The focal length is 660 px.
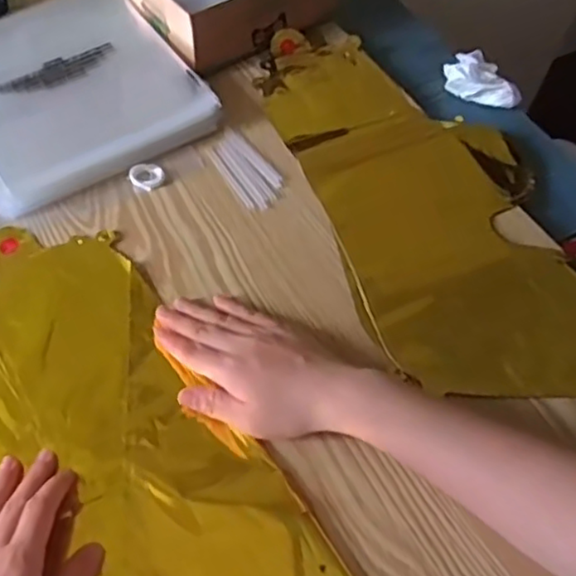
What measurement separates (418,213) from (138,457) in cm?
30.8

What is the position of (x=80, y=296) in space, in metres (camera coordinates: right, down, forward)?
(-0.163, 0.006, 0.502)

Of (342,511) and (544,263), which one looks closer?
(342,511)

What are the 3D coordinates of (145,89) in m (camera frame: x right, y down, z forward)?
(-0.134, -0.185, 0.602)

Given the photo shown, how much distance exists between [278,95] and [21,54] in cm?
25.2

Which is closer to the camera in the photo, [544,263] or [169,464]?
[169,464]

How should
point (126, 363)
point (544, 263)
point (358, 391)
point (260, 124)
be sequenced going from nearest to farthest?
point (358, 391)
point (126, 363)
point (544, 263)
point (260, 124)

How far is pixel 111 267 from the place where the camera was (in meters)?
0.51

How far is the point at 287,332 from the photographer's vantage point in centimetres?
47.3

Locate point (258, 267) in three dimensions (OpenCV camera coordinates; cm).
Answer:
(-2.6, -1.7, 53.0)

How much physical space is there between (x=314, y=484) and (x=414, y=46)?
1.558 feet

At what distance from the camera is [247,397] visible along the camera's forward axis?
438 millimetres

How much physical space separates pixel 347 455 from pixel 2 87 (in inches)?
17.62

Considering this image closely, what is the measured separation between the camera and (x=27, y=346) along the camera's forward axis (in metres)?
0.48

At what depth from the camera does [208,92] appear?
0.60 meters

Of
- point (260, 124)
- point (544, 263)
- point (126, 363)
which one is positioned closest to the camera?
point (126, 363)

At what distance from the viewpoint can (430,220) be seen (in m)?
0.57

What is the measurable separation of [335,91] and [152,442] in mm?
375

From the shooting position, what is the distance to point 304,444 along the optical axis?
45.6 cm

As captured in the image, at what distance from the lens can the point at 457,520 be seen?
1.441 ft

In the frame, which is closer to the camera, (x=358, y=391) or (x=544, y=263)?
(x=358, y=391)

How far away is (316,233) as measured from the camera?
0.55m

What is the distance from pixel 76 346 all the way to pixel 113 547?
0.15 metres
